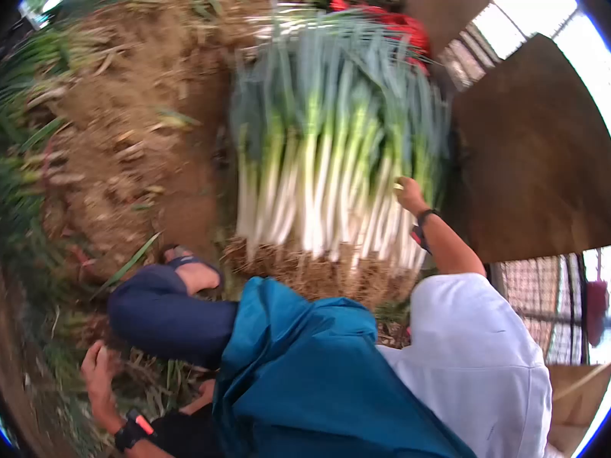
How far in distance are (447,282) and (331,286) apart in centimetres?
45.6

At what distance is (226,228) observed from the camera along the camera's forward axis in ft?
2.575

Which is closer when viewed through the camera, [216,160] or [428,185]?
[428,185]

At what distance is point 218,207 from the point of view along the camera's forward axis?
2.627 ft

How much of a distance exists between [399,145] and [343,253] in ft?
1.302

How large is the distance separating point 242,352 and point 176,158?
2.609ft

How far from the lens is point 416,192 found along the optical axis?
22.11 inches

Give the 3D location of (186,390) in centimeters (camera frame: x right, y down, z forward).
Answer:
(-44.5, 61.6, 64.6)

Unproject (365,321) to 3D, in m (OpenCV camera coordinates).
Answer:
(0.114, 0.174, 0.407)

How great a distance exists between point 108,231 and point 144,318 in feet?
1.610

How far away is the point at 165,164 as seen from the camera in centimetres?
78.7

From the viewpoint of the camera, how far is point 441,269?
38.9cm

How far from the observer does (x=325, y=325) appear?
36.4cm

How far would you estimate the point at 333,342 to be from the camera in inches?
11.02

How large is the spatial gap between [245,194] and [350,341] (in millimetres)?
613

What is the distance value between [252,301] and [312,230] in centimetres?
30.3

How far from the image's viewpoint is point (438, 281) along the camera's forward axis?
29.7cm

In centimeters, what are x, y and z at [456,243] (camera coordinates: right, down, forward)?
(29.6, 3.0, 39.0)

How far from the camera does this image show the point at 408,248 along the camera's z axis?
739 mm
